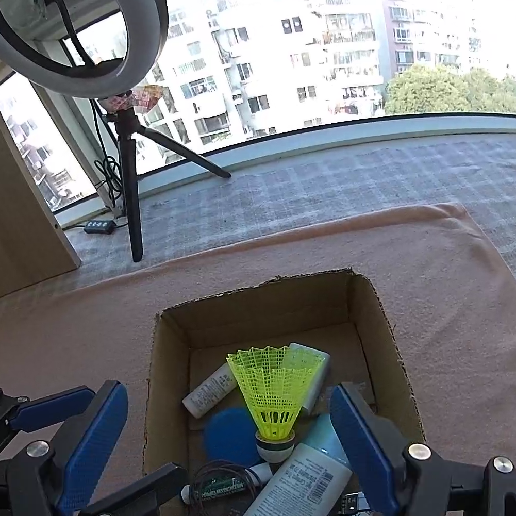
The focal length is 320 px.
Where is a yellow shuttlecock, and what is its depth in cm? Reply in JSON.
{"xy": [272, 376], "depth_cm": 19.2}
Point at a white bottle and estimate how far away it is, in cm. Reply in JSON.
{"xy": [298, 497], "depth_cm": 16.9}
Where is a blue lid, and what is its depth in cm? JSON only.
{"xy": [230, 430], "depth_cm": 22.5}
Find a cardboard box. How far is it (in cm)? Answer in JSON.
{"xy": [333, 311], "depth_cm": 25.8}
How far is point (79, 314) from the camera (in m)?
0.38
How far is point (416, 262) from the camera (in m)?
0.28
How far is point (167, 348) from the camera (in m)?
0.25
